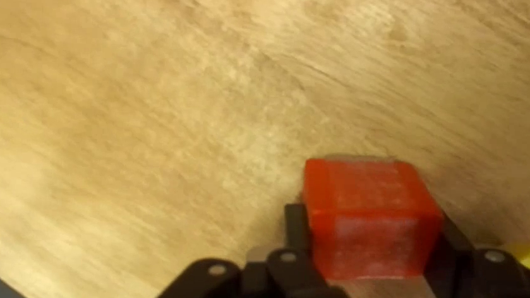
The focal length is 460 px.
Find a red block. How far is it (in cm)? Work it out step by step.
Location: (373, 209)
Edges: (309, 219), (442, 219)
Span in pixels = 442 - 309 = 133 px
Real span ~ 4.2 cm
Depth = focal length * real span / span in pixels = 460 * 4.2 / 133 = 14.5 cm
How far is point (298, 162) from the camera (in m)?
0.183
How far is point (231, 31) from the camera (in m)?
0.177
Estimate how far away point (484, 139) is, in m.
0.173
